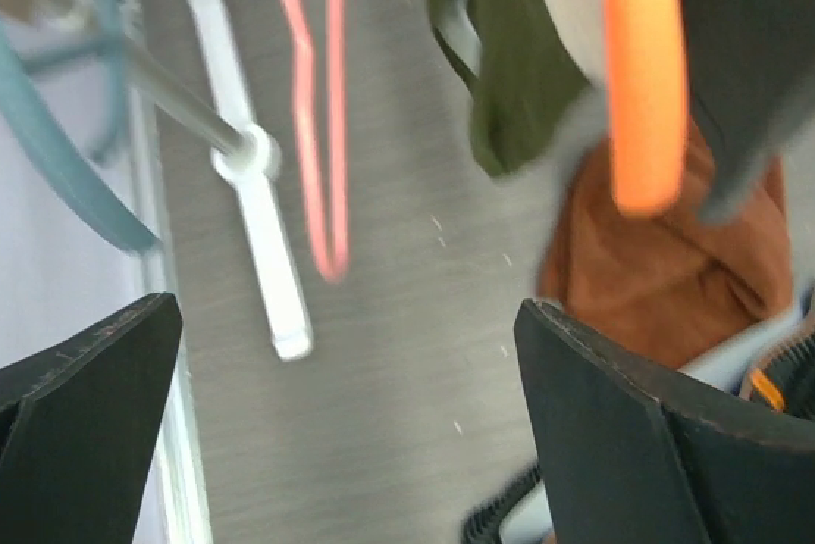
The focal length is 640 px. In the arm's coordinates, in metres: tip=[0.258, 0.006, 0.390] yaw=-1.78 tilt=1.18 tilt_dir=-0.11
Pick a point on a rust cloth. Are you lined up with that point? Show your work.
Rust cloth: pixel (671, 283)
Where the gripper would land, going straight down: (465, 393)
Offset right in the image ≈ 0.154 m
Offset up in the image ≈ 0.073 m
Image right, in the arm's axes = (cos(yaw), sin(yaw)) = (cos(-1.78), sin(-1.78)) = (-0.208, -0.978)
Image up, in the arm's axes = (-sin(yaw), cos(yaw)) = (0.978, -0.208)
Move = offset right × image right + offset up × image up = 0.154 × (-0.208, -0.978) + 0.073 × (0.978, -0.208) = (0.039, -0.166) m
Target = tip + move = (0.258, 0.006) + (0.039, -0.166) = (0.297, -0.160) m
Length of the move = √(0.039² + (-0.166)²) = 0.171 m
Lined up (within 0.02 m)? 0.171 ≥ 0.02, so no
